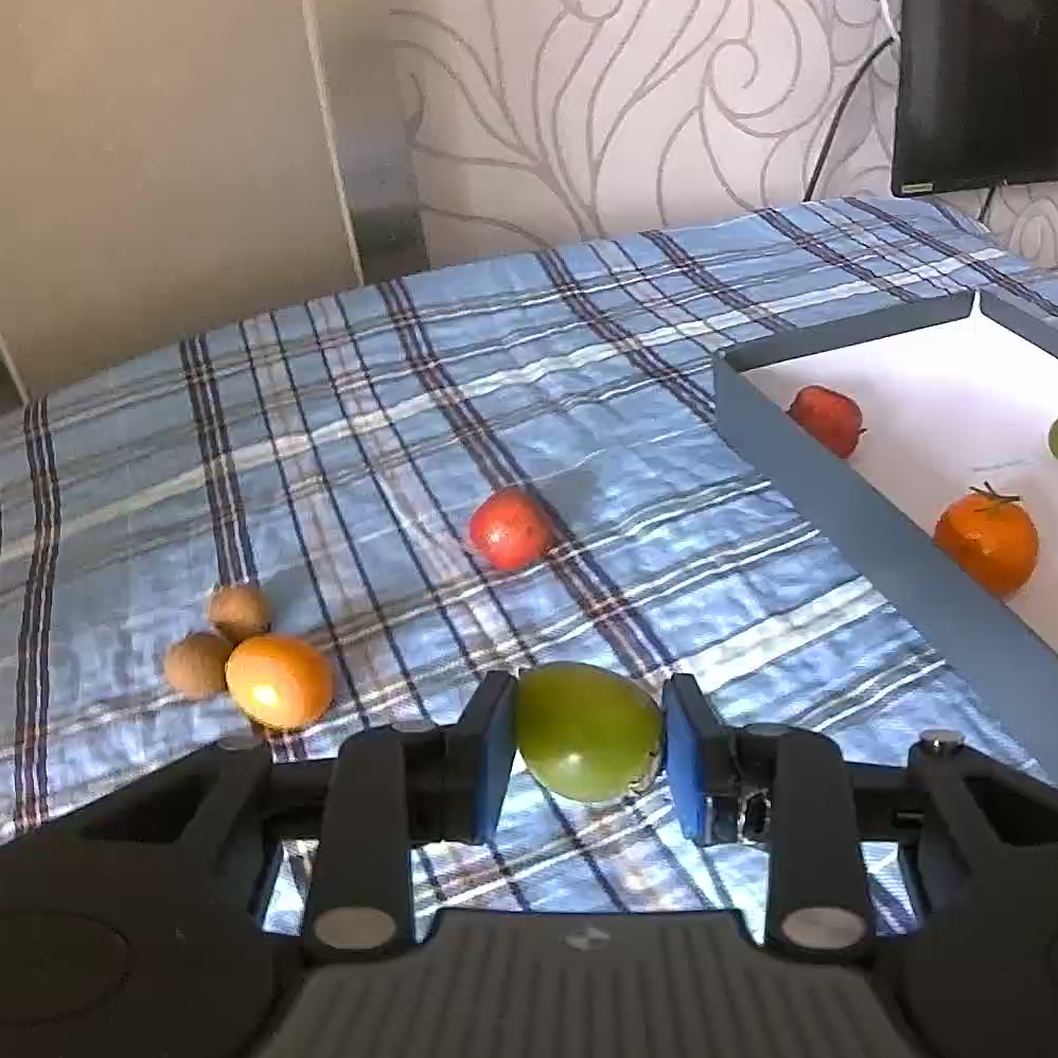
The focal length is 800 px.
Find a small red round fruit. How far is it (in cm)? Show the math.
Location: (507, 529)
Edges: (483, 502), (541, 560)
Size in the image = √((541 − 483)² + (560 − 502)²) = 82 px
Physical size ≈ 3.1 cm
Distance = focal length × physical size / size in the image = 800 × 3.1 / 82 = 30.2 cm
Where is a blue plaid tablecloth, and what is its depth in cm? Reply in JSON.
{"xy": [336, 435], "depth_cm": 39.3}
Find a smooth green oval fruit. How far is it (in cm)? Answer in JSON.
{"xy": [586, 733], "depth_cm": 14.3}
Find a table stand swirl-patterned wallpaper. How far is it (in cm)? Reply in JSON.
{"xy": [623, 33], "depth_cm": 58.2}
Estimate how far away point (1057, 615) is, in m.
0.25
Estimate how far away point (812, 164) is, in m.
0.73
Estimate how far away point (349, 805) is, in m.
0.08
